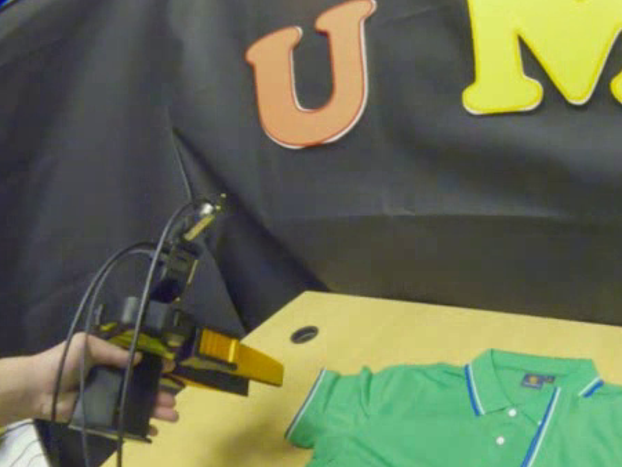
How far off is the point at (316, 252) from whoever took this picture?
87.5 cm

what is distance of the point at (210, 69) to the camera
84.4 cm

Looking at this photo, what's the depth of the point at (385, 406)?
49.9 cm

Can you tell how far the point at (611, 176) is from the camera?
44.2 cm

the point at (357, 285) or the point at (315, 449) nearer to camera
the point at (315, 449)

